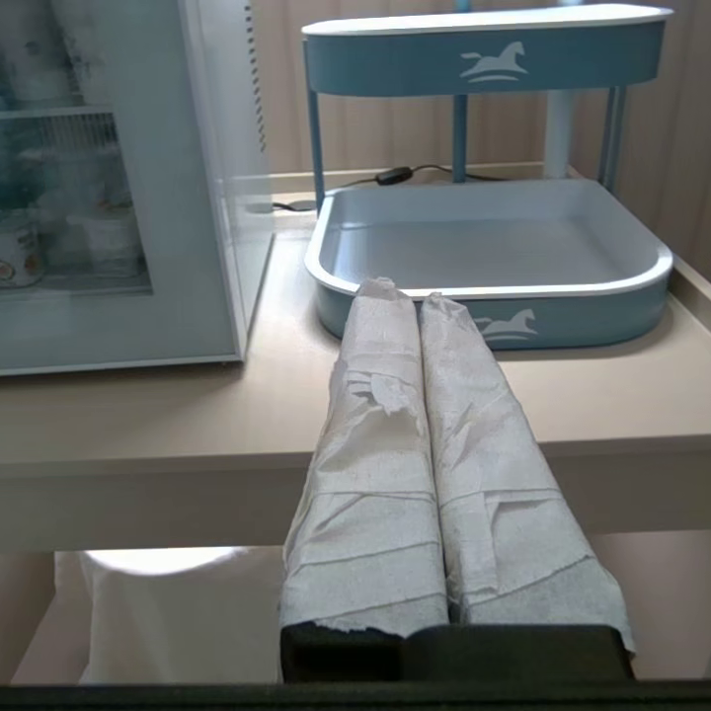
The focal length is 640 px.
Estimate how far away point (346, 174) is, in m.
1.02
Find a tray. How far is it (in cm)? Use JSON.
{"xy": [535, 250], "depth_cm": 75.2}
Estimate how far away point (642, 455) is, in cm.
46.7
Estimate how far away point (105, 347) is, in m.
0.53
